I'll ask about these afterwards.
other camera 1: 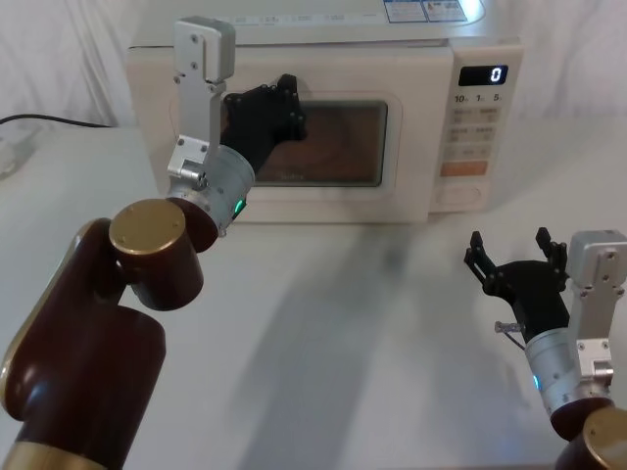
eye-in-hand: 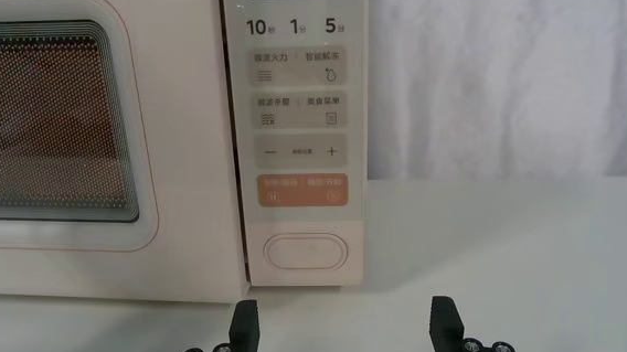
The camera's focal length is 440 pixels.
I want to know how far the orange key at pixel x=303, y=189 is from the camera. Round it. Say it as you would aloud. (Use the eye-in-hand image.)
twenty-eight centimetres
